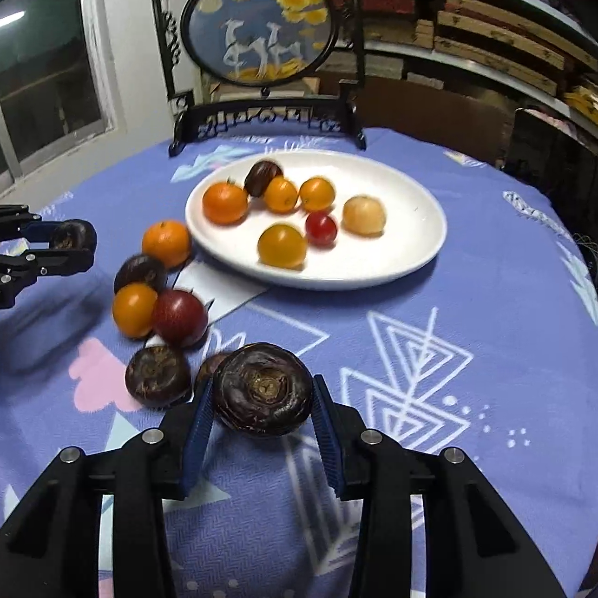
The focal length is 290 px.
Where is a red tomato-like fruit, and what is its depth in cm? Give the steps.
Location: (180, 315)
Edge pixels: (152, 311), (207, 325)
Span in pixels = sqrt((207 - 152)**2 + (325 - 311)**2) = 57 px
Actual span ~ 3.7 cm
Distance from the camera = focal length * actual span / span in pixels = 290 * 3.7 / 57 = 18.8 cm
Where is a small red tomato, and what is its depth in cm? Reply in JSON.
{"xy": [319, 225], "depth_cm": 22.7}
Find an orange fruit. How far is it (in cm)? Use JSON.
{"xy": [167, 240], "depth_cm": 22.8}
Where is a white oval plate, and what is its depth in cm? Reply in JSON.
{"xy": [412, 238], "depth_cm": 23.9}
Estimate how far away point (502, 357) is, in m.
0.157
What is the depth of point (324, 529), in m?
0.108
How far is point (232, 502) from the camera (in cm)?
12.2
